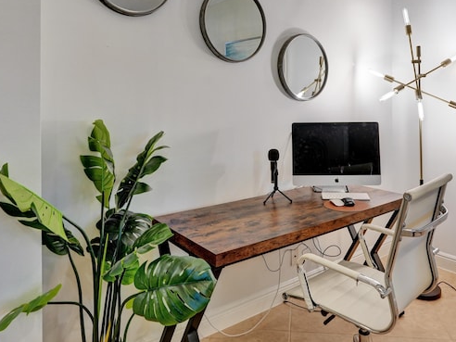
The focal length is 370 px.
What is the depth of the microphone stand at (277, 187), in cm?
219.5
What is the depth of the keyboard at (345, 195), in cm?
225.8
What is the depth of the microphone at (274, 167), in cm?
216.5
